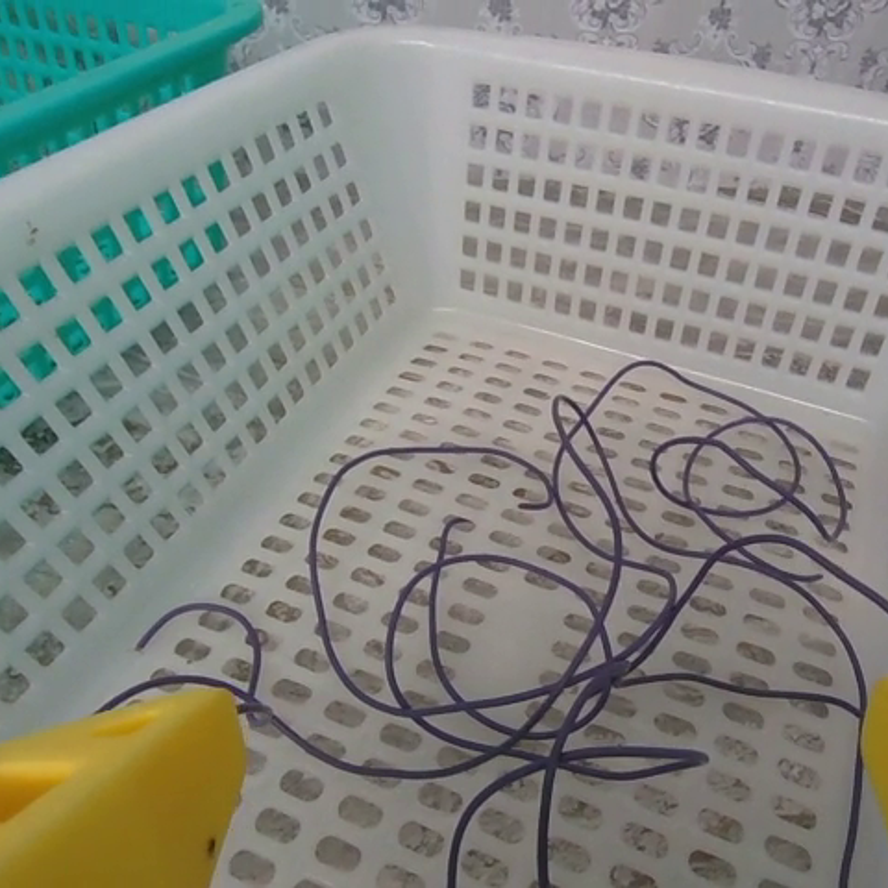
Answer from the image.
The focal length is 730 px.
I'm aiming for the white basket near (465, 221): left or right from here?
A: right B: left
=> B
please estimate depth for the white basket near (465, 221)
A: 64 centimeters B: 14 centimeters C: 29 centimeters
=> C
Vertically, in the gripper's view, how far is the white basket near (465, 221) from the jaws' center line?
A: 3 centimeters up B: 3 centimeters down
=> A
